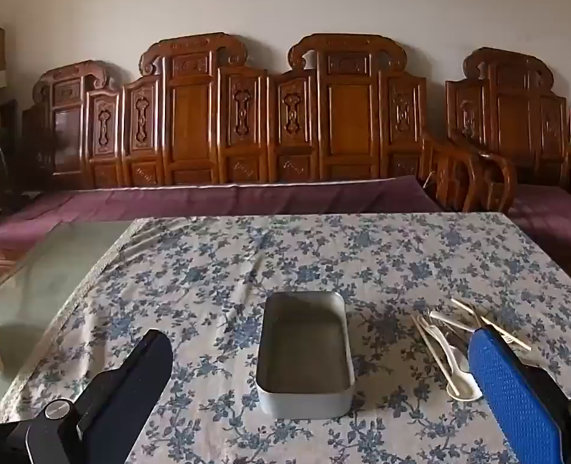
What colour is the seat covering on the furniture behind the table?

The seat covering is purple.

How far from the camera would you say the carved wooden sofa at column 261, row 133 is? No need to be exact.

Its depth is about 157 centimetres.

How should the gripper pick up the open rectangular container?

It should grasp the container gently by its opposite side walls and keep it level while lifting.

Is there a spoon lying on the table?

Yes, a spoon is lying on the table.

